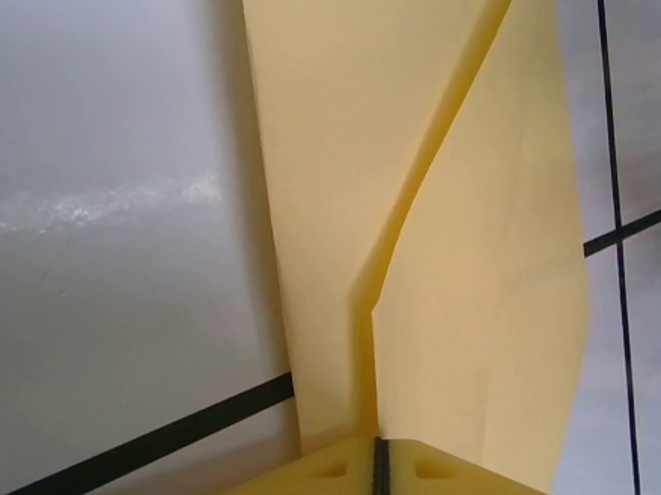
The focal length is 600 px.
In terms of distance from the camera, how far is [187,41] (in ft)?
0.264

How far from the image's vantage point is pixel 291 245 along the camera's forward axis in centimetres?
9.1

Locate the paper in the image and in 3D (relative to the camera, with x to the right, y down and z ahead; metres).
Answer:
(423, 217), at (0.017, -0.006, 0.109)

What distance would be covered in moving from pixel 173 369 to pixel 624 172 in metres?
0.139

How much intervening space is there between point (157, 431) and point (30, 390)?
0.017m

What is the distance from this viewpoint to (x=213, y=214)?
0.275ft

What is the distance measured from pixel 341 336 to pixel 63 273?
4.3 centimetres

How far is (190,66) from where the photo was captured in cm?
8.1

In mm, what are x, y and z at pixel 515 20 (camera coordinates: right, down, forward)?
(40, -50, 127)

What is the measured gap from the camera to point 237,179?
86 mm

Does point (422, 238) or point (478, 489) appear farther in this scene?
point (422, 238)

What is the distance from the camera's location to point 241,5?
8.5 centimetres

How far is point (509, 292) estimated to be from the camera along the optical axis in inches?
5.02

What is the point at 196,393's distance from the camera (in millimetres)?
83

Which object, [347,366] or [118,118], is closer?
[118,118]

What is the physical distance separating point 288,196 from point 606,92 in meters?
0.110

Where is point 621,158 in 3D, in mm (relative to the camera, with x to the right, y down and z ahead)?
(82, -25, 163)
